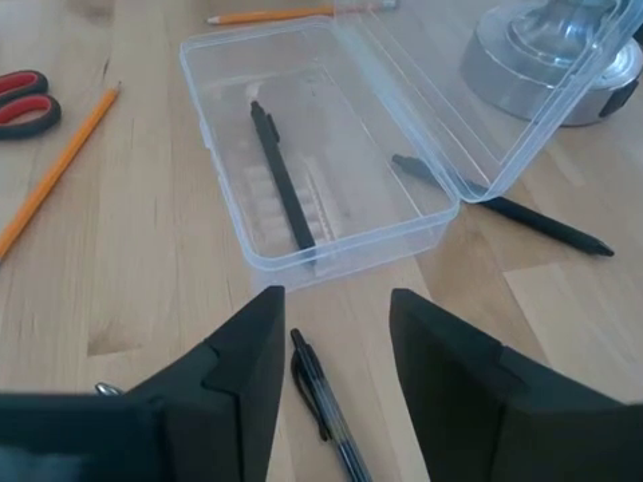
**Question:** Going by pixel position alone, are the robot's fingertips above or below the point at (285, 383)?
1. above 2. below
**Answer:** 1. above

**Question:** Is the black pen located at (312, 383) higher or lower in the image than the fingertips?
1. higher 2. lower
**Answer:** 2. lower

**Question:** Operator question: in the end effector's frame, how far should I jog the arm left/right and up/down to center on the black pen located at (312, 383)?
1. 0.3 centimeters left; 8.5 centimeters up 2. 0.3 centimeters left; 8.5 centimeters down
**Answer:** 2. 0.3 centimeters left; 8.5 centimeters down

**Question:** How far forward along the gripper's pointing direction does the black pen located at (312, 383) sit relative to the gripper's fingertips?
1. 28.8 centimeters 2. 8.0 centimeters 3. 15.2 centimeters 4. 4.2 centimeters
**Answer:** 2. 8.0 centimeters

